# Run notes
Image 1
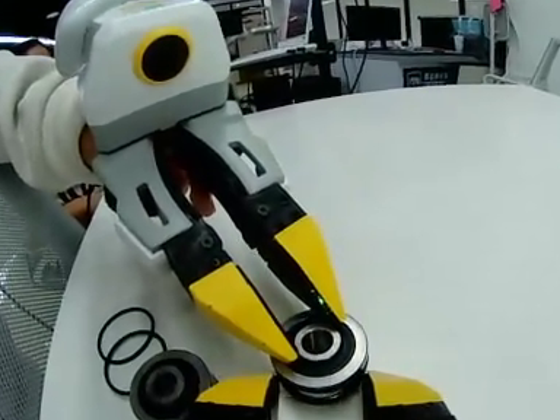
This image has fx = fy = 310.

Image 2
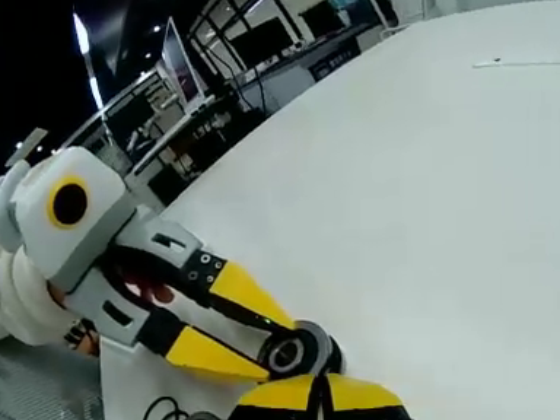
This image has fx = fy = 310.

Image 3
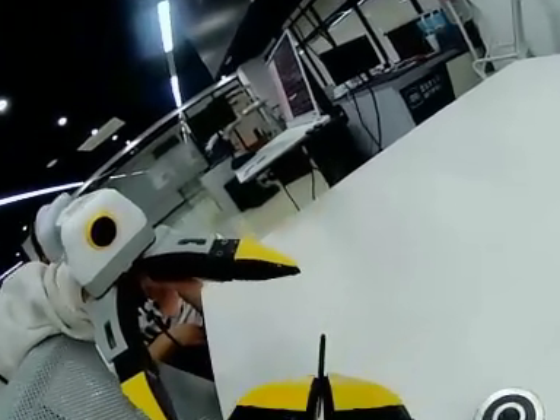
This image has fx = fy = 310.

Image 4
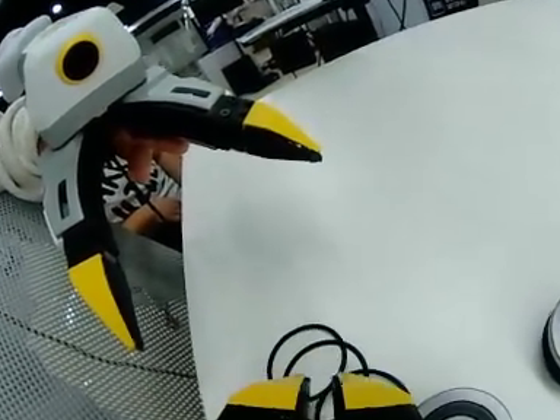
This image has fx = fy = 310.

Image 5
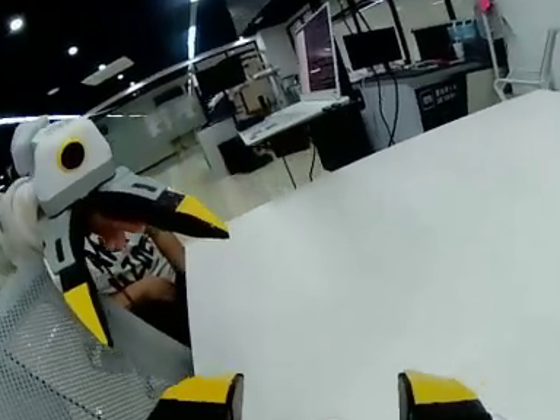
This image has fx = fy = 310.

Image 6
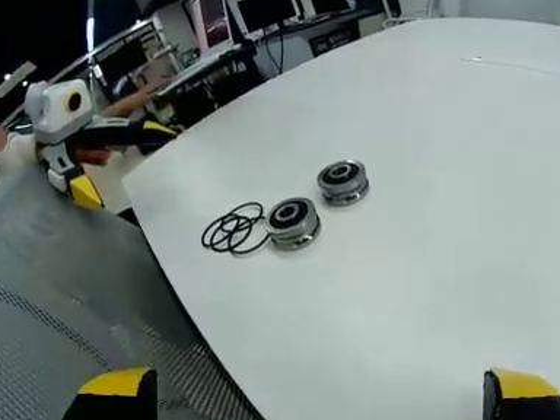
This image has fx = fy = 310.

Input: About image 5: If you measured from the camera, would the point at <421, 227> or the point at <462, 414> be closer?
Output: the point at <462, 414>
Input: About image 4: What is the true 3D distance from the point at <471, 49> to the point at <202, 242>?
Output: 0.406 metres
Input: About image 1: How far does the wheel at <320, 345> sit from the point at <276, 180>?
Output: 0.077 metres
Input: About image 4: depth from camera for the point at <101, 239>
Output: 0.134 metres
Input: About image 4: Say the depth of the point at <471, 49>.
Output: 0.315 metres
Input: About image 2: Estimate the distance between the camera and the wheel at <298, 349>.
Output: 0.130 metres
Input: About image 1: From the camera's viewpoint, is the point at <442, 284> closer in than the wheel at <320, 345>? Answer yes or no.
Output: no
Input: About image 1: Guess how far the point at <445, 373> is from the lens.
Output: 0.108 metres
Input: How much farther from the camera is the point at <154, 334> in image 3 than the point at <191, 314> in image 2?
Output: 0.554 metres
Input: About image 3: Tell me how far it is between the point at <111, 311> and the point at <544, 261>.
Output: 0.339 metres
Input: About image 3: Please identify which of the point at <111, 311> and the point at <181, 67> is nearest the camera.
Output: the point at <111, 311>
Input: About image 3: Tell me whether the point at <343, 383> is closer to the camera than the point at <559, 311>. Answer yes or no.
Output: yes
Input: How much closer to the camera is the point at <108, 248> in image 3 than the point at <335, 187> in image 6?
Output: 0.038 metres
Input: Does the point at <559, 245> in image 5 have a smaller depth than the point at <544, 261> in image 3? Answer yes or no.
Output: no
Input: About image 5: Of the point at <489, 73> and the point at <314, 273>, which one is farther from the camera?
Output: the point at <489, 73>
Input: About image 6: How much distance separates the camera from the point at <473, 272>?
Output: 0.150 metres
